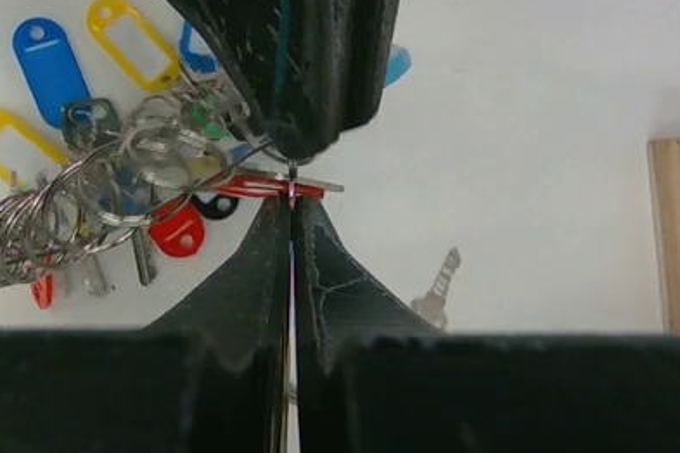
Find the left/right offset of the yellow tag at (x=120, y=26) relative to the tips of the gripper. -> Left 77 mm
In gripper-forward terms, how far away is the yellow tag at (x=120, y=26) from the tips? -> 141 mm
